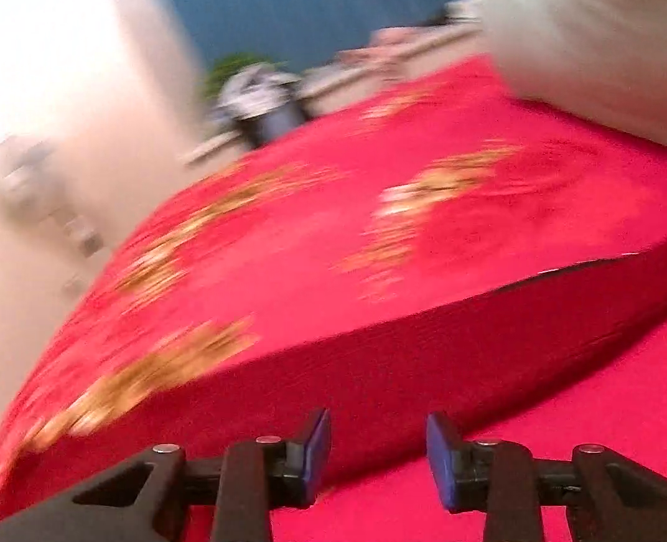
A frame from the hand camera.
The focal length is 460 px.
Q: Figure out whether the spot at pixel <97, 266> or the knit @ <477, 341> is nearer the camera.
A: the knit @ <477, 341>
Q: how about the spot at pixel <571, 81>, is it farther than 110 centimetres from the camera
True or false?
A: false
Q: Report the depth value at the spot at pixel <107, 227>. Round it. Write numbers in words.
A: one hundred ninety-seven centimetres
Q: Going by depth from the camera, is the spot at pixel <209, 13> the nearer one relative to the spot at pixel <108, 70>? True or false?
A: false
Q: i need the depth for the spot at pixel <626, 213>
Round it. Write numbers in words.
A: thirty-six centimetres
Q: From the knit @ <477, 341>, how far is the spot at pixel <209, 13>? Round it. Write numbers in words.
A: two hundred forty-two centimetres
Q: how about the spot at pixel <625, 122>, is it farther than 70 centimetres from the camera
True or false?
A: false
Q: What is the distance between the spot at pixel <108, 70> and the spot at pixel <626, 213>, measured point to point? Round it. Write numbers in words.
A: one hundred ninety-six centimetres
